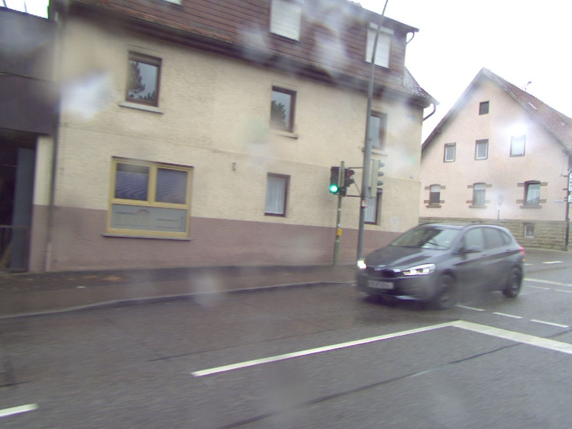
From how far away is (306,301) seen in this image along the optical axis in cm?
1347

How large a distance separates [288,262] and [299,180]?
250 centimetres

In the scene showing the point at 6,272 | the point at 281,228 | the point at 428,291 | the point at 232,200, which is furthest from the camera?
the point at 281,228

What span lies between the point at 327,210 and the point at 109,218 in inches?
264

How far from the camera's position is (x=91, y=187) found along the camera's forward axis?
10.3m

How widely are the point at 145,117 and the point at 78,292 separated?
458 centimetres

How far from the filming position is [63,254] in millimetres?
10037

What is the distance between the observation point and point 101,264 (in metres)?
10.5

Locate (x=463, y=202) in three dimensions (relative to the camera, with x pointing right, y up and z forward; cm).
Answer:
(1220, 80, 3032)

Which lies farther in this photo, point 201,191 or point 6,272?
point 201,191

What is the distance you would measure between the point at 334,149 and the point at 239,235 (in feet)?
14.0

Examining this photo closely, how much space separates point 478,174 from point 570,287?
2042cm

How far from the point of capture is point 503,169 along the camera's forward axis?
93.6ft

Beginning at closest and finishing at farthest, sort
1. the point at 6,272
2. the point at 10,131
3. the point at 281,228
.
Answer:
the point at 6,272 < the point at 10,131 < the point at 281,228

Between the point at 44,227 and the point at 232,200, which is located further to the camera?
the point at 232,200

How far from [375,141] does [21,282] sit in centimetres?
1371

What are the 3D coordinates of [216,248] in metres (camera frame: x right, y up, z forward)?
(-1.98, -0.93, 12.05)

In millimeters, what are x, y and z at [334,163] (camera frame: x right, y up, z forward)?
(1481, 1551, 13628)

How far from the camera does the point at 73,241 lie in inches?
399

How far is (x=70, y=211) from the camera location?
10.1 metres

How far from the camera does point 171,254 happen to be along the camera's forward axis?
11.4 m

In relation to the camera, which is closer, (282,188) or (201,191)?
(201,191)

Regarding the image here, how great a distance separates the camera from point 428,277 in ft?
27.0
